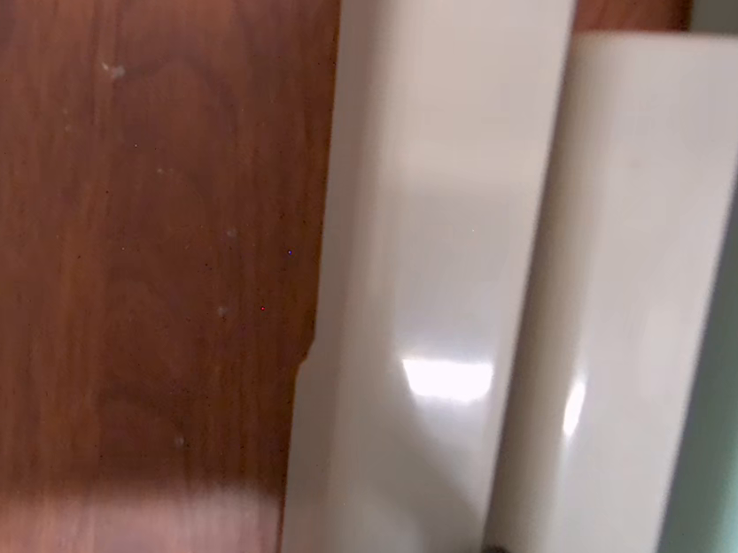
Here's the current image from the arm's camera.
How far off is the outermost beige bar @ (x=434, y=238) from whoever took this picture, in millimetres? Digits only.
84

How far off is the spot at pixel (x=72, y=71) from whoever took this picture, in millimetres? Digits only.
92

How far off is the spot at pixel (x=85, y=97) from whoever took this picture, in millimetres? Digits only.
94

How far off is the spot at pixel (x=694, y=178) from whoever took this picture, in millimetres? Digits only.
96

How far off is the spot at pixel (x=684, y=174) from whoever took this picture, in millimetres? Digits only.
96

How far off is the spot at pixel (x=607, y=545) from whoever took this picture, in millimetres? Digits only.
108

